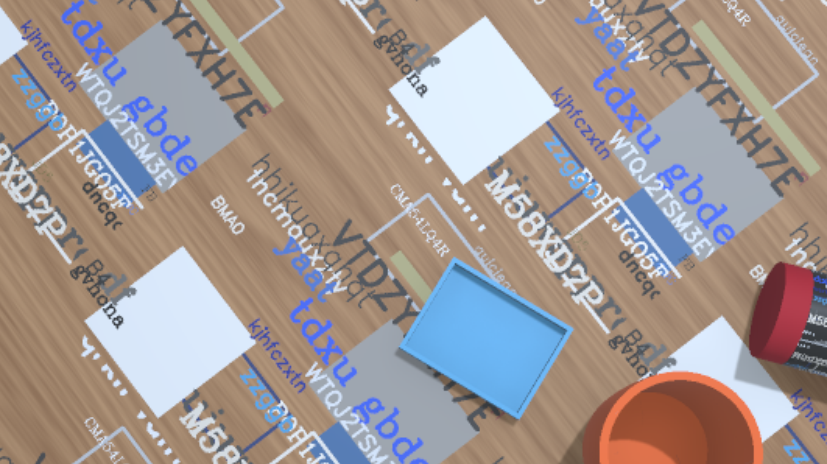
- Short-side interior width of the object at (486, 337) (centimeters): 5
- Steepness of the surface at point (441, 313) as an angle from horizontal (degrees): 0
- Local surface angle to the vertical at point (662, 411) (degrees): 90
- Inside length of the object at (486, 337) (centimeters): 7
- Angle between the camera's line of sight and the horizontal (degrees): 81
